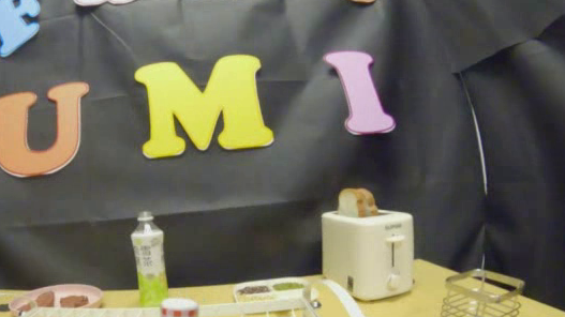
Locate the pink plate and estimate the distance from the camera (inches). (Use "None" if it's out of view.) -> (61, 298), 21.9 in
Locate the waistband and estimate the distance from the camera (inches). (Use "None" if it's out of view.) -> None
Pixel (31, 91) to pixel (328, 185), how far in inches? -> Approximately 35.3 in.
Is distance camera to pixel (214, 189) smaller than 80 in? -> yep
